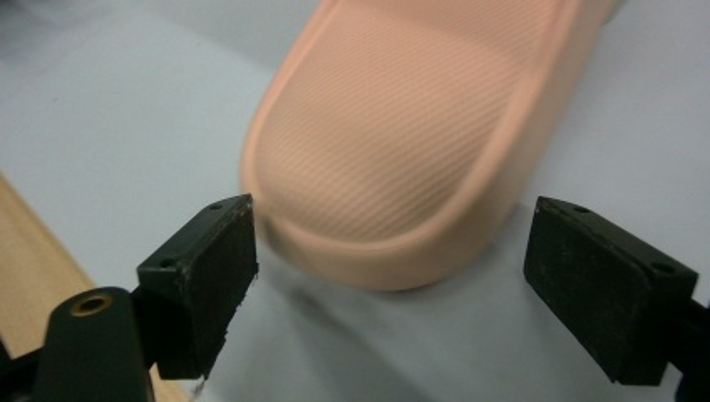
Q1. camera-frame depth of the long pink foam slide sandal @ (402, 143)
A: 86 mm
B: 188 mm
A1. A

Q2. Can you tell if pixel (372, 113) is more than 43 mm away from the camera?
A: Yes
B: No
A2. A

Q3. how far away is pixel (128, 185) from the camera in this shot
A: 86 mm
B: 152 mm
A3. B

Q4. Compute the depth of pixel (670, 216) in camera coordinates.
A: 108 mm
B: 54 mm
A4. A

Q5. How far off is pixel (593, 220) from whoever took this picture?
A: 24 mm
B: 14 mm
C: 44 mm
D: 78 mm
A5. D

